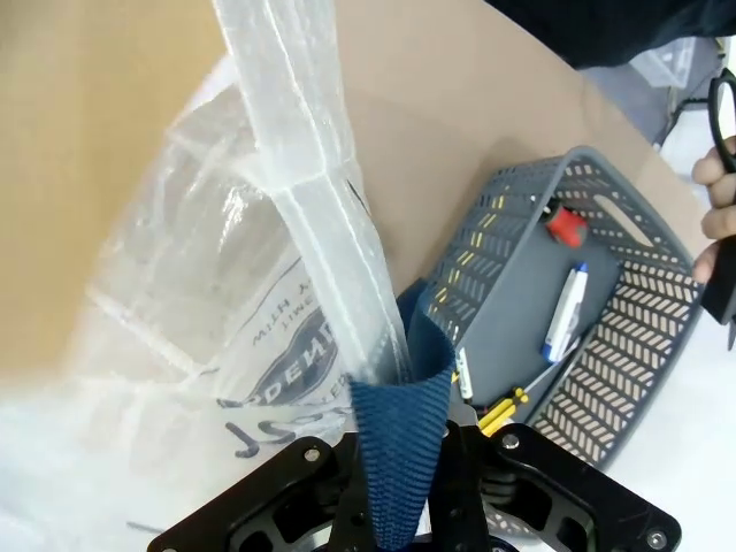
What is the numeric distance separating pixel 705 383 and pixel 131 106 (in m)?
0.85

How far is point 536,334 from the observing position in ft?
1.36

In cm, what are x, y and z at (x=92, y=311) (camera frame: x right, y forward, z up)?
(-25.9, 33.0, -2.5)

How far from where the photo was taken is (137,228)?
12.78 inches

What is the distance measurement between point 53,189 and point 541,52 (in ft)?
1.62

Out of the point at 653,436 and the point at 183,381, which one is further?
the point at 653,436

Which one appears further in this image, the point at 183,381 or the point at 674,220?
the point at 674,220

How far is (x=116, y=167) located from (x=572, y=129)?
17.52 inches

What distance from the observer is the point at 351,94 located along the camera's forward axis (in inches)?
13.21

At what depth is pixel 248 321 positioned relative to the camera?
1.195 ft

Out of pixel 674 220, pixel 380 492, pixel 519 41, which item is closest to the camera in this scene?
pixel 380 492

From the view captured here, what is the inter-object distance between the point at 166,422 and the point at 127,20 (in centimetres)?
39.1

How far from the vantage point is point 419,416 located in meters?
0.09

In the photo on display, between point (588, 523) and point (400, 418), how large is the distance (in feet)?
0.16

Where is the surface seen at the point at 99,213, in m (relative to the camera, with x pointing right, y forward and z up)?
(-0.240, 0.314, 0.063)

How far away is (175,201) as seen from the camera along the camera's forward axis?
327 millimetres

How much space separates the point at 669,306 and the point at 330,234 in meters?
0.39

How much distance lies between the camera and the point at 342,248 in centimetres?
9.1

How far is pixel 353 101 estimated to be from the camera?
0.34 meters

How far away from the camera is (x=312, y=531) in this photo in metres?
0.09

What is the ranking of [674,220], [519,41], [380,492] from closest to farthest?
[380,492] → [519,41] → [674,220]

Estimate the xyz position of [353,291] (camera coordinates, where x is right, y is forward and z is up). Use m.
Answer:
(-0.003, 0.092, -0.002)

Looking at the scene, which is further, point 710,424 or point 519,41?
point 710,424
